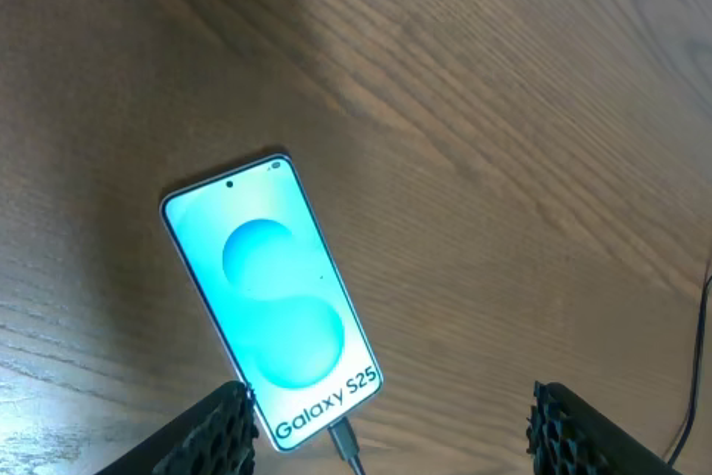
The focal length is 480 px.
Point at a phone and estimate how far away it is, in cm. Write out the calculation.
Pixel: (241, 220)
Opposite edges: (221, 174), (328, 425)
Apparent size = sqrt((328 - 221)^2 + (425 - 174)^2) = 273 px
Actual size ≈ 14.4 cm
Depth = focal length * actual size / apparent size = 480 * 14.4 / 273 = 25.3 cm
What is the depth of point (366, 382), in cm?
27.3
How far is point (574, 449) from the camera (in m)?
0.075
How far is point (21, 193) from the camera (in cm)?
19.9
